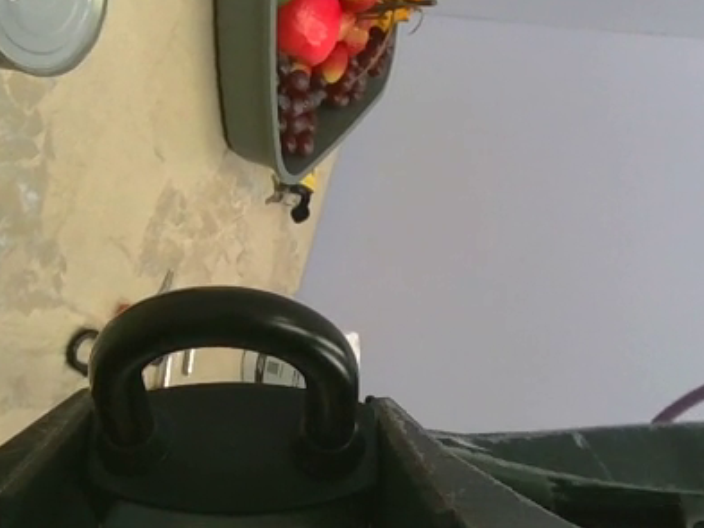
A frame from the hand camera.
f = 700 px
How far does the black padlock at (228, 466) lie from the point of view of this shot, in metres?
~0.115 m
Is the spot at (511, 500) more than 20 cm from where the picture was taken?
No
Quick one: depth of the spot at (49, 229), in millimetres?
~431 mm
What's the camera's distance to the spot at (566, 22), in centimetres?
~96.0 cm
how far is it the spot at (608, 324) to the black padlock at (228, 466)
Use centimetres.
~84.2 cm
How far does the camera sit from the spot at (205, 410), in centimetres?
~12.4 cm
